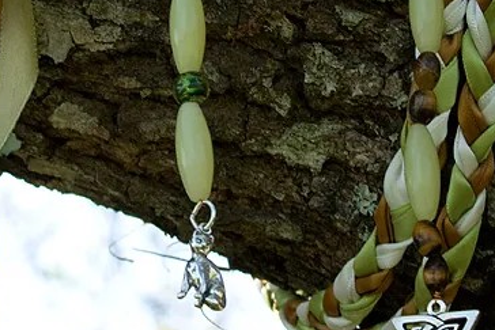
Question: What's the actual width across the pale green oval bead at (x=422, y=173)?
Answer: 0.8 cm

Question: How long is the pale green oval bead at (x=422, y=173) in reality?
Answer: 2.1 cm

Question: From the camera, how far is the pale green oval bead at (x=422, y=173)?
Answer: 42.1 cm

